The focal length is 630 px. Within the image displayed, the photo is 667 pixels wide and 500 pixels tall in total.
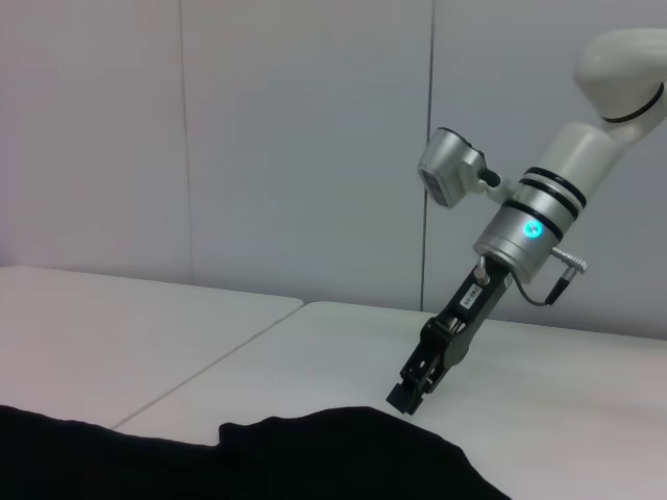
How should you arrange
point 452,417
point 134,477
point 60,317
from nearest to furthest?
point 134,477 < point 452,417 < point 60,317

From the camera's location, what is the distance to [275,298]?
95.0 centimetres

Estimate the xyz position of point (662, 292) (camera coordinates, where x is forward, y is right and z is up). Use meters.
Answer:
(0.788, 0.412, -0.048)

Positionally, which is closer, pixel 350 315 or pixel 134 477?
pixel 134 477

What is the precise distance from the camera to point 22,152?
1.07 metres

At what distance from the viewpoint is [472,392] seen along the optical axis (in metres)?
0.62

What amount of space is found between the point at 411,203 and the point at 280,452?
46.9cm

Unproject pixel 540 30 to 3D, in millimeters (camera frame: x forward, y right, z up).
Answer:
(776, 259, 270)

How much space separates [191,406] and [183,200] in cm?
47.9

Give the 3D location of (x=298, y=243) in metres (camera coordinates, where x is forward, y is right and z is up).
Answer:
(0.954, -0.042, 0.015)

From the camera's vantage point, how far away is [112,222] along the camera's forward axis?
1054 millimetres

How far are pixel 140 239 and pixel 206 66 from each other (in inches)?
11.96

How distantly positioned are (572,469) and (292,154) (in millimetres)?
584

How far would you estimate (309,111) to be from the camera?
90.0 centimetres

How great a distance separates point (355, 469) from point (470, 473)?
0.09 meters

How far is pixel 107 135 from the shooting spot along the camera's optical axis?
1017 mm

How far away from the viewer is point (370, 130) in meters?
0.88

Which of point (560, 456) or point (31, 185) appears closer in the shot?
point (560, 456)

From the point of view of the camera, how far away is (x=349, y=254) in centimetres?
92.9

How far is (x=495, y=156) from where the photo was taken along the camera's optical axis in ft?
2.71

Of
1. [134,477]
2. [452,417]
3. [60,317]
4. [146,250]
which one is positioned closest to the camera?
[134,477]

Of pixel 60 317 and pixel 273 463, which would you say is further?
pixel 60 317

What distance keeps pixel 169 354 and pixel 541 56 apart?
569 mm
